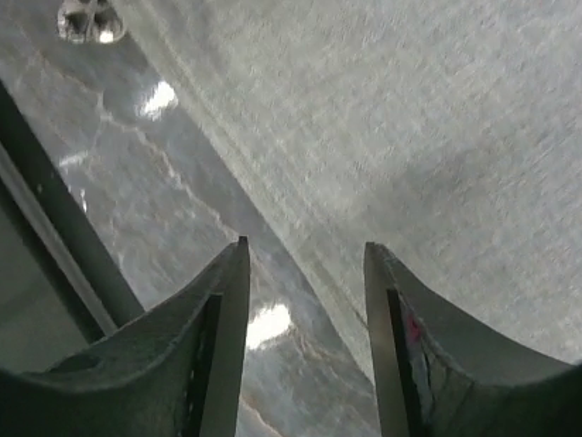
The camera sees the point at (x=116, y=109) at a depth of 0.195 metres.
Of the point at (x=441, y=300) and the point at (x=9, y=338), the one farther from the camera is the point at (x=9, y=338).
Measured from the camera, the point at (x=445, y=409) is 0.063 metres away.
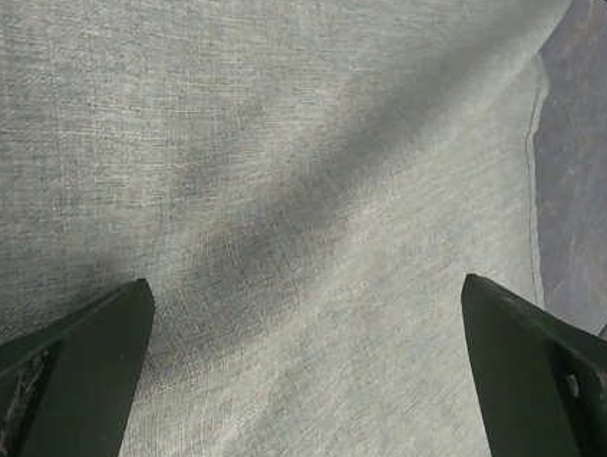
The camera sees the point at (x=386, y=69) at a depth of 0.238 metres.
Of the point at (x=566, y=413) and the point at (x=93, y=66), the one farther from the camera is the point at (x=93, y=66).
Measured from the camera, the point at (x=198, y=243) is 0.168 metres away.
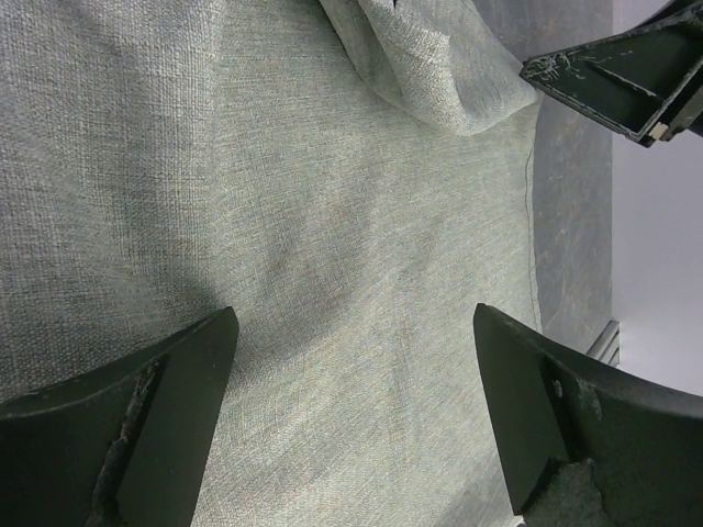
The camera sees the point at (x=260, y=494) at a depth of 0.169 metres.
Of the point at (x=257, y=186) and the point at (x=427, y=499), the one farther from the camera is the point at (x=427, y=499).
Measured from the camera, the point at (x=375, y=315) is 0.217 metres away.
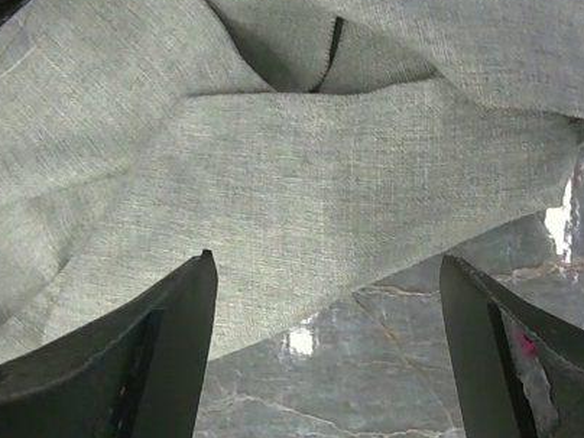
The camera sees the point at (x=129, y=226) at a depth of 0.246 metres.
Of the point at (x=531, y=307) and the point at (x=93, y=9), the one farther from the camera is the point at (x=93, y=9).
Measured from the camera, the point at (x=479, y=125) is 0.183 metres away.
